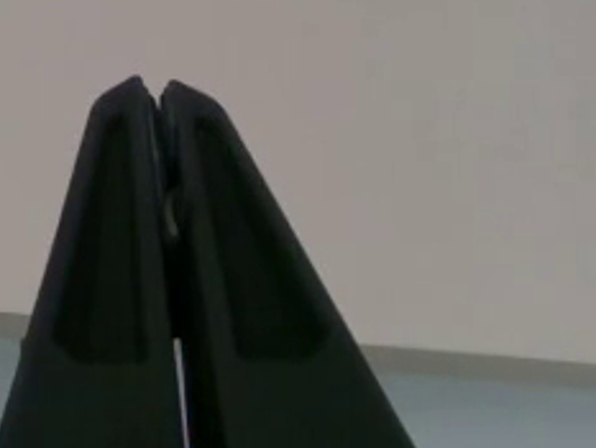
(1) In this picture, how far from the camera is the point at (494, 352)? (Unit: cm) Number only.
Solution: 35.4
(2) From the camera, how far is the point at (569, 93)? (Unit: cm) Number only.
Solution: 45.3
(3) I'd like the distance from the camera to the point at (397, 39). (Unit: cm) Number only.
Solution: 45.7
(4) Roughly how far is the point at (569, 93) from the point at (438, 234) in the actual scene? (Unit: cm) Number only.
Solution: 13.1
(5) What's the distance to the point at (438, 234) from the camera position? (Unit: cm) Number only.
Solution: 37.2
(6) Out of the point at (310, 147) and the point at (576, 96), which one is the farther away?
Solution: point at (576, 96)
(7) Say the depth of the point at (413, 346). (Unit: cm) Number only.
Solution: 34.2
